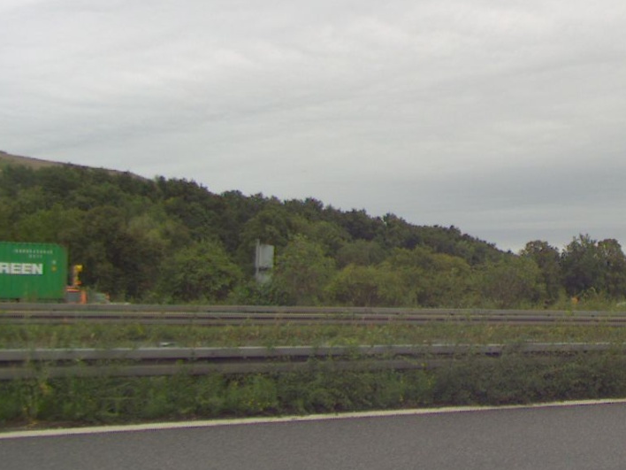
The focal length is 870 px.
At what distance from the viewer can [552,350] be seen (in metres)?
12.1

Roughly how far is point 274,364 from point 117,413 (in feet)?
6.25

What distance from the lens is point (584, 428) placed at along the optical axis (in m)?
8.79

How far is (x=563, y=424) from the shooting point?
9073mm

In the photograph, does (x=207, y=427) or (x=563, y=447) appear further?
(x=207, y=427)

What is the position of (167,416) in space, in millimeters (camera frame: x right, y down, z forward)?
(-1497, 1853, 9638)

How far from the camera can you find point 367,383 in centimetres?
1029

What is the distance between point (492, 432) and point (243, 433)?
2.44m

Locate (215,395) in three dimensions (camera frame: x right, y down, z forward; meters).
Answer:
(-1.03, 1.69, 9.85)

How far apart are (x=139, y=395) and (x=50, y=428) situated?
1.12m

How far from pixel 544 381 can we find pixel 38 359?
6.41 meters

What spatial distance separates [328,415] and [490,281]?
1006 inches

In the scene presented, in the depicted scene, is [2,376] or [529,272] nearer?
[2,376]

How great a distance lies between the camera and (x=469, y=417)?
31.3ft

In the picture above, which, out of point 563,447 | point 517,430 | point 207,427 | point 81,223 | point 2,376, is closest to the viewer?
point 563,447

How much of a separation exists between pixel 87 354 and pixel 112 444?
2.08 metres

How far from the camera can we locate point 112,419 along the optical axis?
9.48 metres

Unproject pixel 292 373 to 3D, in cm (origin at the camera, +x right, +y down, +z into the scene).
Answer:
(-22, 161, 1070)

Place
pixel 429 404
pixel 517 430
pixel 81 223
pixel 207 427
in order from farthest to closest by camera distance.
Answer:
pixel 81 223 → pixel 429 404 → pixel 207 427 → pixel 517 430

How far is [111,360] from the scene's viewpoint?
982cm

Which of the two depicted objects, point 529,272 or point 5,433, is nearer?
point 5,433

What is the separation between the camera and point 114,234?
78.2 meters

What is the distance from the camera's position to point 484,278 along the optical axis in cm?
3437
